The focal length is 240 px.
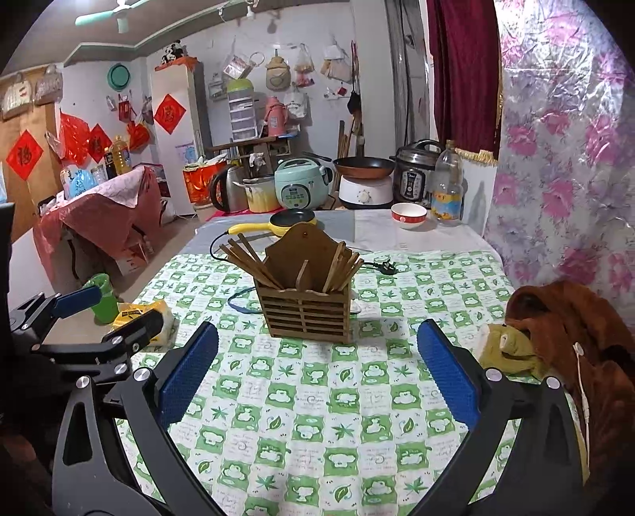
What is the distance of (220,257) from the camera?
0.679 metres

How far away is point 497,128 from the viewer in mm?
493

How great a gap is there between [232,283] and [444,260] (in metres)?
0.537

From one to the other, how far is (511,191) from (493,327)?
0.425 m

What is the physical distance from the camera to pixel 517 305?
367 mm

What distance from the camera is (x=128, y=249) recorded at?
1.531 metres

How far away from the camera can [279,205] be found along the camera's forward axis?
1.058 metres

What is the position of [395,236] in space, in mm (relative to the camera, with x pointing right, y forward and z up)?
(235, 716, 52)

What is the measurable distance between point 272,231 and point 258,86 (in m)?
2.045

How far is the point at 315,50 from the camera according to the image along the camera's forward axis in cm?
174.1

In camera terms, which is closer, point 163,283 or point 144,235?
point 163,283

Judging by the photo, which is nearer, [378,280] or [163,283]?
[378,280]

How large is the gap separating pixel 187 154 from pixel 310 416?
2540 millimetres

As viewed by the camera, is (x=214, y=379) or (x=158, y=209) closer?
(x=214, y=379)

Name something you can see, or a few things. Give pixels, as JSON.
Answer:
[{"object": "brown garment", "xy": [572, 334]}]

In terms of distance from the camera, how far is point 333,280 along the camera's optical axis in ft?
1.069

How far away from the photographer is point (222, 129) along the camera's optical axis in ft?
7.336

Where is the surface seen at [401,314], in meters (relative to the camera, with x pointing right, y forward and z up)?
(0.158, 0.436, -0.116)
